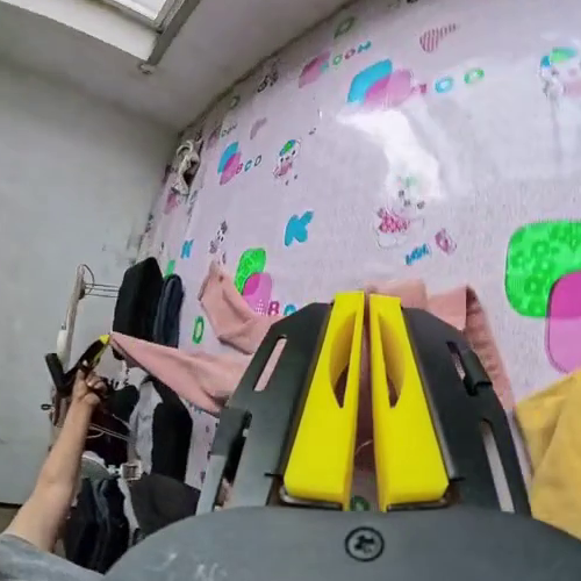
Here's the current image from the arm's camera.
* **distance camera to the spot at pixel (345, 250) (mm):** 985
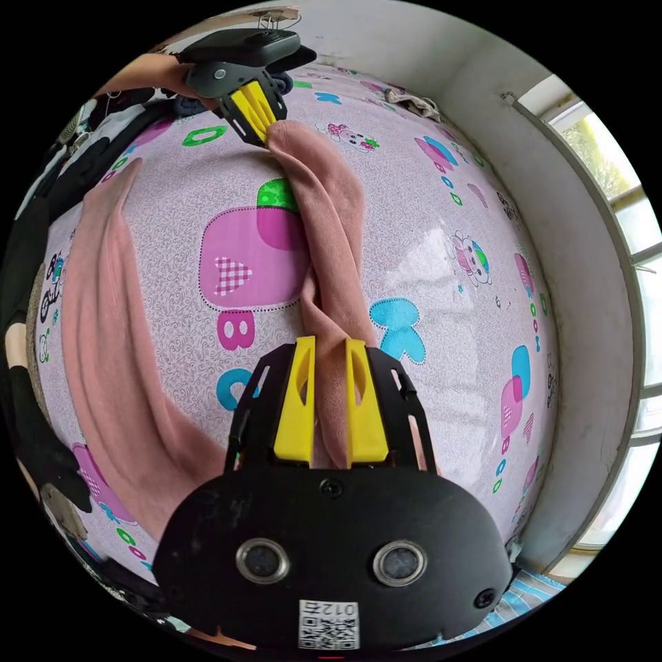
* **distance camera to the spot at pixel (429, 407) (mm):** 387
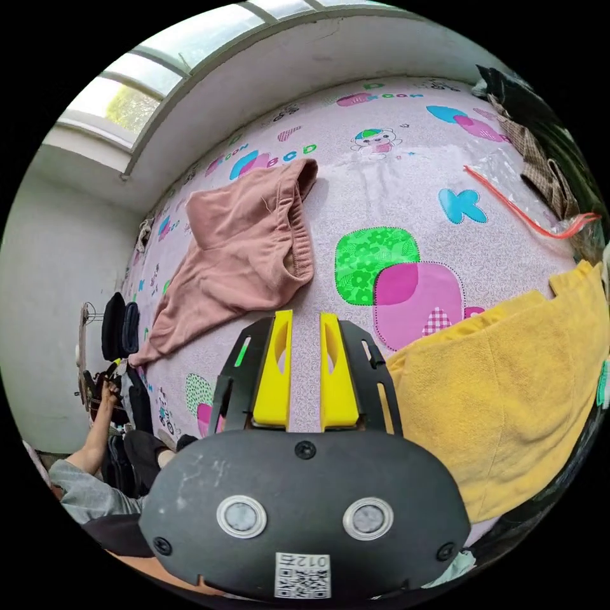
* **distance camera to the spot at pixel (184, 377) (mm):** 697
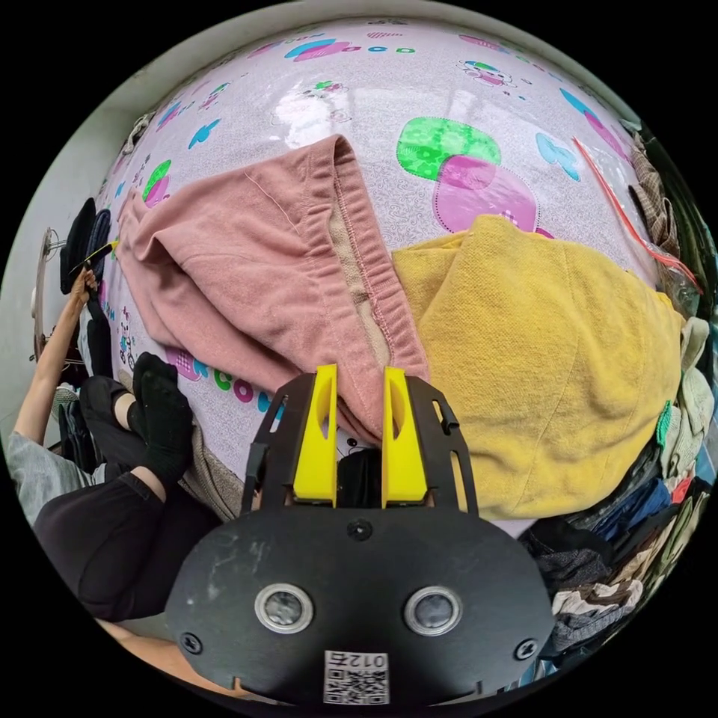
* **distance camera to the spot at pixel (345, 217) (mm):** 331
